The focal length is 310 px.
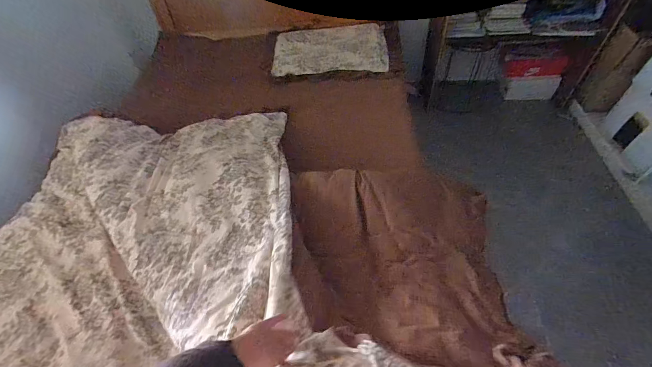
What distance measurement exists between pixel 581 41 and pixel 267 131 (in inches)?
67.73

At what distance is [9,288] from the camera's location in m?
0.931

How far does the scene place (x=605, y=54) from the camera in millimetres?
1544

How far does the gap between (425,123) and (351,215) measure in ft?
4.459

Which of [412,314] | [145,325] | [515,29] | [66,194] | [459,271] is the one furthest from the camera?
[515,29]

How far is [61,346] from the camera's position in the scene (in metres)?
0.823

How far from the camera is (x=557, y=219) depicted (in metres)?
1.854

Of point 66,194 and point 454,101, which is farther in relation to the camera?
point 454,101

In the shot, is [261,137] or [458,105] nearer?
[261,137]

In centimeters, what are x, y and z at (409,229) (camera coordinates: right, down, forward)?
(24.6, 13.5, 89.7)

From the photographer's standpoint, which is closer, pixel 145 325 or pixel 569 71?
pixel 145 325

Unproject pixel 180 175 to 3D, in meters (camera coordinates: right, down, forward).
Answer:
(-0.517, -0.029, 1.087)

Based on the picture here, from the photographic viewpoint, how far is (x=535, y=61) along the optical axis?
181.4 cm

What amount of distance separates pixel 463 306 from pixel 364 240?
12.19 inches

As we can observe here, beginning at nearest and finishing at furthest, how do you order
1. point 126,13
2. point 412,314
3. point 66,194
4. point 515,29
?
point 412,314, point 66,194, point 515,29, point 126,13

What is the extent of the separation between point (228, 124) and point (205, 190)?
43.1 cm

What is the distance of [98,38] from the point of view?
5.663ft

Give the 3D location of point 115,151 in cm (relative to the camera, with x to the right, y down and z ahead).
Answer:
(-78.0, -11.9, 113.2)

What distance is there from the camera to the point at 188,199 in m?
1.022

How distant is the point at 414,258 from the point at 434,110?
1.491 m

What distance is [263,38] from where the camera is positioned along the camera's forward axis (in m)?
1.809

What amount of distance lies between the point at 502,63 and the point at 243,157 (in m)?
1.692

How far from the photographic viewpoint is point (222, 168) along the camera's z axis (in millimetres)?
1102
